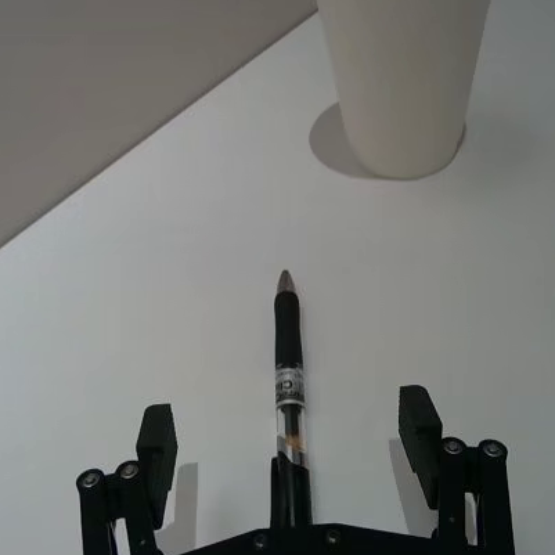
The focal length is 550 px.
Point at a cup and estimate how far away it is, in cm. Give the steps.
Location: (404, 47)
Edges: (321, 21), (478, 56)
Size in pixels = sqrt((478 - 321)^2 + (56 - 21)^2) = 161 px
Actual size: about 7.5 cm
Distance from the camera = focal length * actual size / size in pixels = 550 * 7.5 / 161 = 25.6 cm
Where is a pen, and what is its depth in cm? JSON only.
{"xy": [289, 357], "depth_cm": 21.5}
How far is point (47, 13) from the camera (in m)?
0.30
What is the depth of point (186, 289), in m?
0.27
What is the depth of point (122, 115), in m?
0.36
